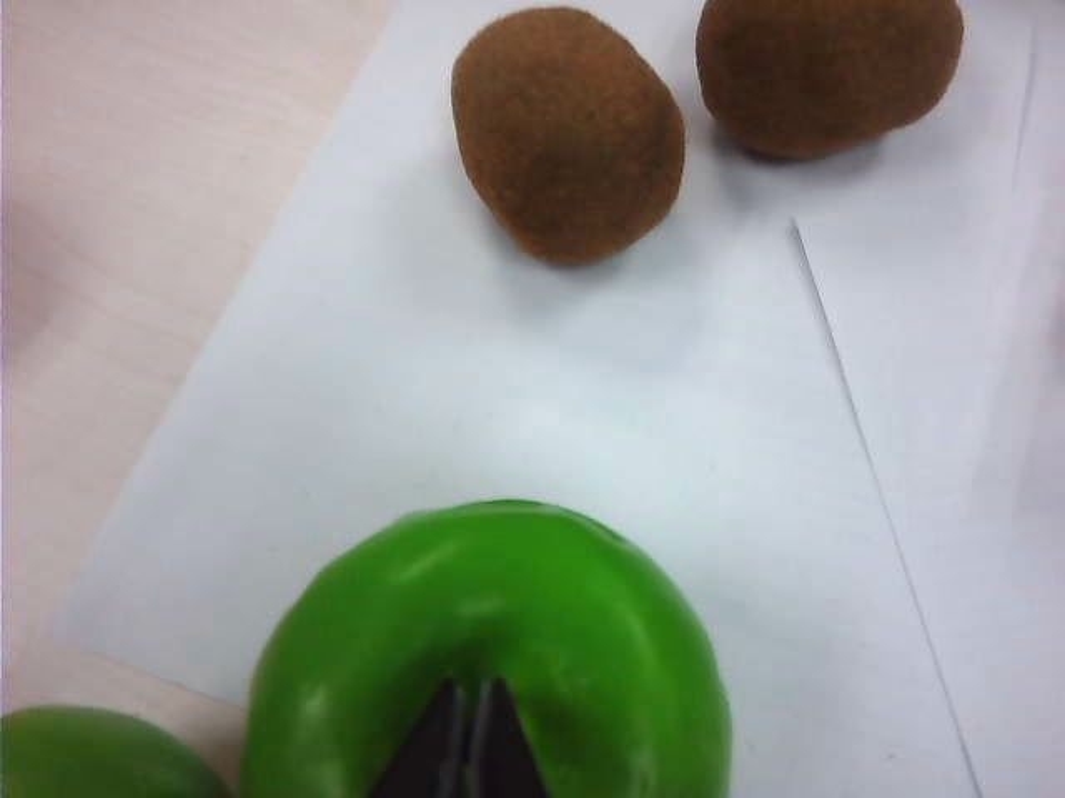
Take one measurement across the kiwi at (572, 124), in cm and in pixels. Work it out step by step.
True size ~ 5.5 cm
Opposite edges: (477, 193), (651, 69)
Size in pixels = sqrt((651 - 477)**2 + (193 - 69)**2) = 214 px
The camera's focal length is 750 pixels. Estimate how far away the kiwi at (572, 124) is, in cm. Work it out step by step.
Depth = focal length * true size / size in pixels = 750 * 5.5 / 214 = 19.3 cm
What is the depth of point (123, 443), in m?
0.204
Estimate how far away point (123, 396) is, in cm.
21.0
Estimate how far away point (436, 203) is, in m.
0.235
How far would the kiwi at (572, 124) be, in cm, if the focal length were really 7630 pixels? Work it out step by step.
Depth = focal length * true size / size in pixels = 7630 * 5.5 / 214 = 196.1 cm
